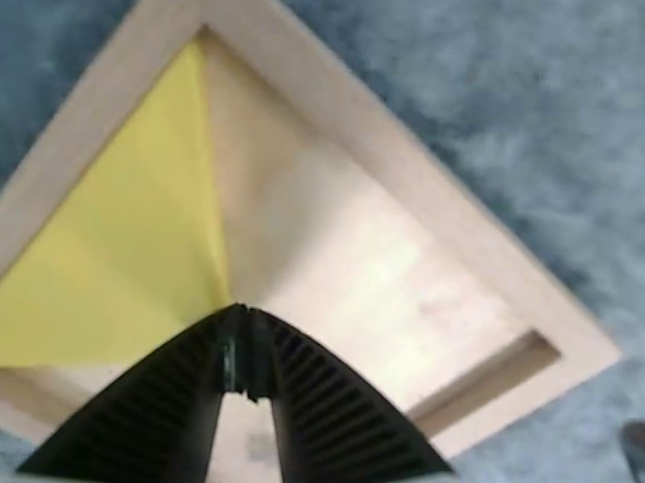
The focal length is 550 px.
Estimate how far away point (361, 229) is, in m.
0.12
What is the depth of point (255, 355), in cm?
10.8
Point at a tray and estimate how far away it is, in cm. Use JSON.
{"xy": [366, 132], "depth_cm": 9.7}
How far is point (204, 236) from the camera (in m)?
0.11
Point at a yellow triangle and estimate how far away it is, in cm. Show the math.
Position in the image: (109, 271)
Opposite edges: (65, 201), (207, 313)
Span in the image = sqrt((207 - 65)^2 + (313 - 201)^2) = 181 px
Actual span ≈ 3.7 cm
Depth = focal length * actual span / span in the image = 550 * 3.7 / 181 = 11.2 cm
